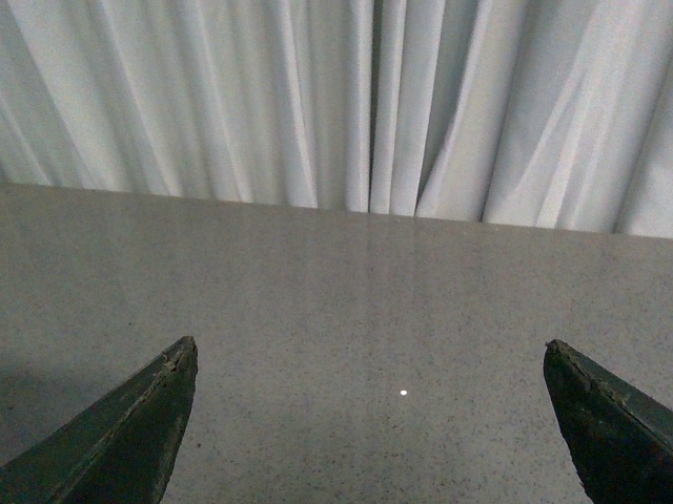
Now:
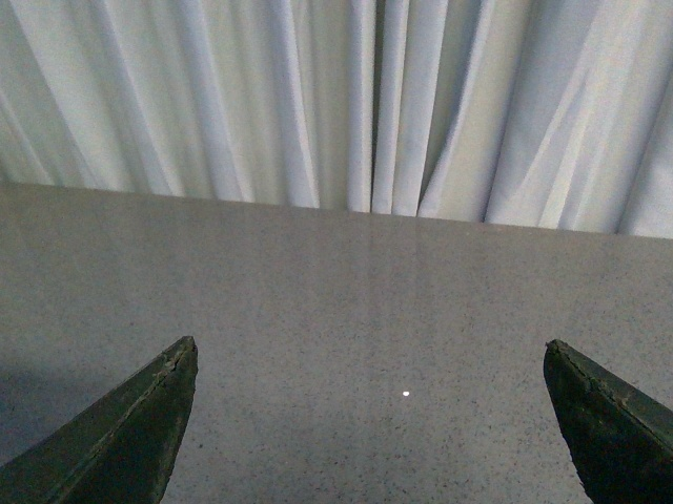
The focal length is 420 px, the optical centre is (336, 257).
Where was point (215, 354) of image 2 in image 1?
[213, 354]
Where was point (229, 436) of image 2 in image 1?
[227, 435]
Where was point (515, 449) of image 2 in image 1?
[512, 448]
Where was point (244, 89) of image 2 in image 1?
[242, 90]
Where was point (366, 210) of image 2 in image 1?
[364, 210]
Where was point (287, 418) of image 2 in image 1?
[285, 417]
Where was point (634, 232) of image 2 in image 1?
[631, 231]
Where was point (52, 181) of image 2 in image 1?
[50, 182]
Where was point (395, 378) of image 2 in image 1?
[393, 377]
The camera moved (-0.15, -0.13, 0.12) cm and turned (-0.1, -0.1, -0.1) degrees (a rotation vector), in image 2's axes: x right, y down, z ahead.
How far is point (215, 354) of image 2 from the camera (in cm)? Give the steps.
Match in image 1: (213, 354)
Lens distortion: small
Corrected for the turn = (213, 354) rotated by (0.1, 0.1, 0.1) degrees = (214, 353)
Parallax in x = 214 - 215 = -1 px, too small to triangulate
Depth ≈ 42.2 cm
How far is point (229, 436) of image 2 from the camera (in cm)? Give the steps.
Match in image 1: (227, 435)
Lens distortion: small
Corrected for the turn = (227, 435) rotated by (0.1, 0.1, 0.1) degrees = (228, 434)
Parallax in y = 434 - 436 = -2 px, too small to triangulate
Depth ≈ 34.3 cm
